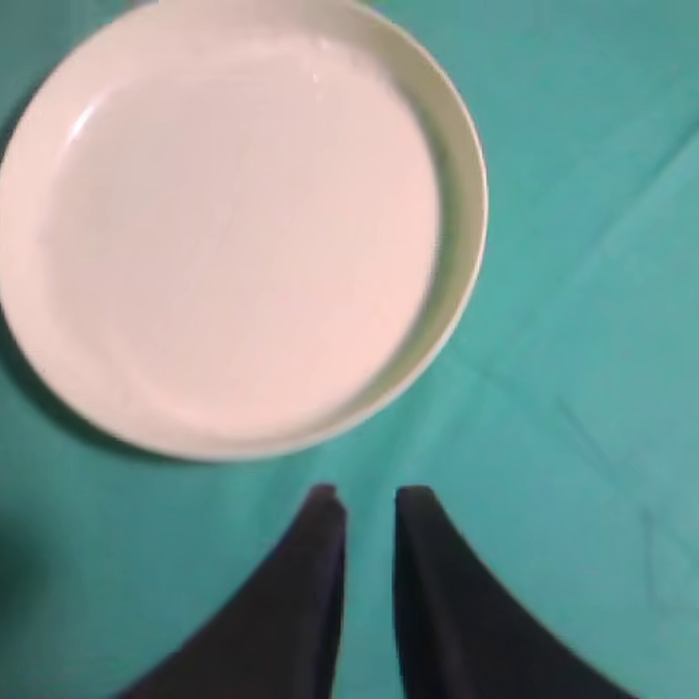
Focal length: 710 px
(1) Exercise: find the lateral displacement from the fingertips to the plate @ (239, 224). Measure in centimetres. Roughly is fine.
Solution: Left: 5 centimetres
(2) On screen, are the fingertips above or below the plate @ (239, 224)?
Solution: Below
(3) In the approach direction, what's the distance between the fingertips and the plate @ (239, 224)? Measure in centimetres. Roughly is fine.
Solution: 20 centimetres
